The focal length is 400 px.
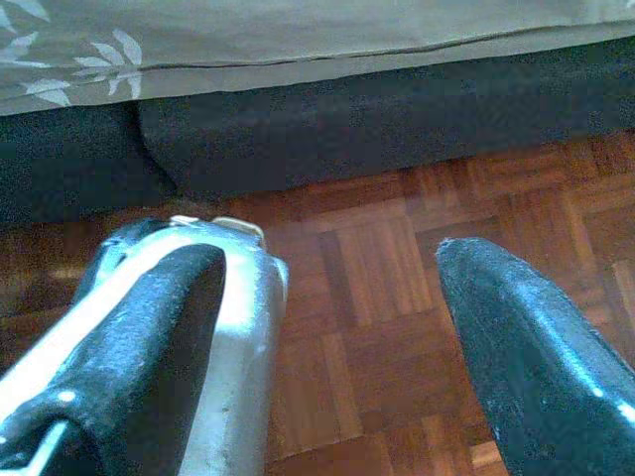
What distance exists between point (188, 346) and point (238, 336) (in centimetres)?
4.8

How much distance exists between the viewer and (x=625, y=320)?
25.78 inches

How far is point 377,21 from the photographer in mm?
278

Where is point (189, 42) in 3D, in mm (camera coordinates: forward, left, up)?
(257, 82, 124)

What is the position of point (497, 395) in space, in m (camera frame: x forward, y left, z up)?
(0.072, -0.033, -0.029)

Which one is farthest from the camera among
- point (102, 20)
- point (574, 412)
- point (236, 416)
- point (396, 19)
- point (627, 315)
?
point (627, 315)

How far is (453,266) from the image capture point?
0.090 meters

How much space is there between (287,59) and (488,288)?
266 millimetres

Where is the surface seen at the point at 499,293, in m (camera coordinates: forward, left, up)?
(0.070, -0.032, -0.010)

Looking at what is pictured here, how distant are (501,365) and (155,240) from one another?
5.76 inches

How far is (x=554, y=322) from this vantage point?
0.061 m

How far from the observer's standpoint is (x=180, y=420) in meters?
0.070

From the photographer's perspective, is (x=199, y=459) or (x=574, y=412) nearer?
(x=574, y=412)

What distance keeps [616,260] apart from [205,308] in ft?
2.587

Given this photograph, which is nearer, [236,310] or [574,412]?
[574,412]

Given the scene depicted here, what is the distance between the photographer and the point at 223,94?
0.326m

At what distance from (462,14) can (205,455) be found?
0.324m

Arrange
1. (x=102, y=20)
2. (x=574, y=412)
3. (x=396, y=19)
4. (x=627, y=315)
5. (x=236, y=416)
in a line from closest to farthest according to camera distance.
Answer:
(x=574, y=412) → (x=236, y=416) → (x=102, y=20) → (x=396, y=19) → (x=627, y=315)

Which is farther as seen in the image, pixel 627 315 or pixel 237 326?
pixel 627 315

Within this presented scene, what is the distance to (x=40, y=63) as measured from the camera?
25.8 cm

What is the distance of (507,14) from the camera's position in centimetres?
31.0

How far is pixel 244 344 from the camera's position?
11.8cm
